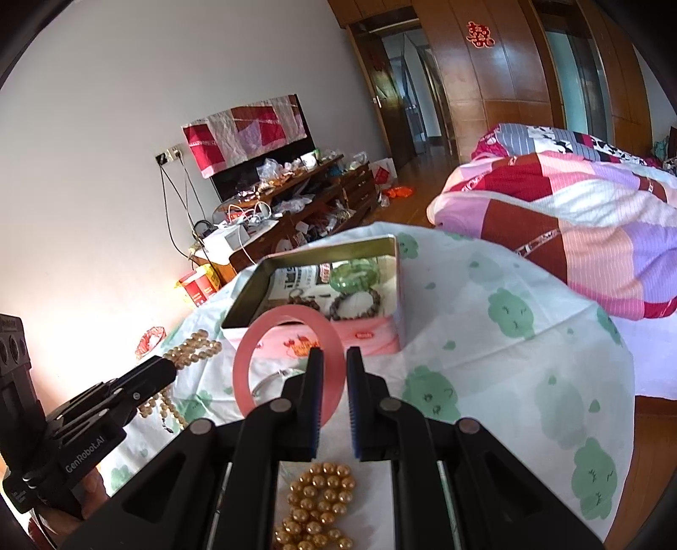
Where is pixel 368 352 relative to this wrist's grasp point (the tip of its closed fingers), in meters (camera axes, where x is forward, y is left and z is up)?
(0.110, -0.035, -0.025)

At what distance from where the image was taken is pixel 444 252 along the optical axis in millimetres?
323

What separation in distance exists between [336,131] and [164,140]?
1.57 metres

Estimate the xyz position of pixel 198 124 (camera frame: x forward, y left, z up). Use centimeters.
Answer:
(109.2, 73.5, 91.4)

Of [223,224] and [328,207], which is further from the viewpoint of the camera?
[328,207]

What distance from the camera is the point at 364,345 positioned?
0.23m

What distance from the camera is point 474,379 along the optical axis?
0.591 feet

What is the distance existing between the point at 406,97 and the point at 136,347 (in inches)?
172.16

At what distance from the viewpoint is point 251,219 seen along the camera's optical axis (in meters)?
1.32

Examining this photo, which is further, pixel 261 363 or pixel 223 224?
pixel 223 224

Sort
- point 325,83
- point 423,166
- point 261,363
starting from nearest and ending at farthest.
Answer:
1. point 261,363
2. point 325,83
3. point 423,166

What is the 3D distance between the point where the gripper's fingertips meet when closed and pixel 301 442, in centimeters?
6.5

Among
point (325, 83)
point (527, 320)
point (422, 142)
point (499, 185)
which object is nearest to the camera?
point (527, 320)

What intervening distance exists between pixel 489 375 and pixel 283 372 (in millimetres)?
199

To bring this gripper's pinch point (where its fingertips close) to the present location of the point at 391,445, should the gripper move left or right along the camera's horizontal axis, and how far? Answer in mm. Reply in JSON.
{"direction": "right", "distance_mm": 17}

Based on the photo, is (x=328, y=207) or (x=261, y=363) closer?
(x=261, y=363)

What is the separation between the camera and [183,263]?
1388 mm

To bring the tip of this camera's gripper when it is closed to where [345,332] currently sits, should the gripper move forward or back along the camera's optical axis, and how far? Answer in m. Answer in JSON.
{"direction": "forward", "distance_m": 0.100}

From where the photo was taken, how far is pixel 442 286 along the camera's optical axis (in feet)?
0.92

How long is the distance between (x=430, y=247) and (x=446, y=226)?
21.1cm

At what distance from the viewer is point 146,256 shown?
120.4cm

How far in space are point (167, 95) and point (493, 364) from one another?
1.89m

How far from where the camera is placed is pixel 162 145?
1114 mm

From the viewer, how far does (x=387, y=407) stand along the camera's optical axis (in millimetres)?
77

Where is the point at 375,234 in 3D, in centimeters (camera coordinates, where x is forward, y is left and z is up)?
(40.6, -7.3, 8.6)

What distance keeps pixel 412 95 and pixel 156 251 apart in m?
4.14

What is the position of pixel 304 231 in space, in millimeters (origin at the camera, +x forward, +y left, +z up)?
(1587, 161, 355)
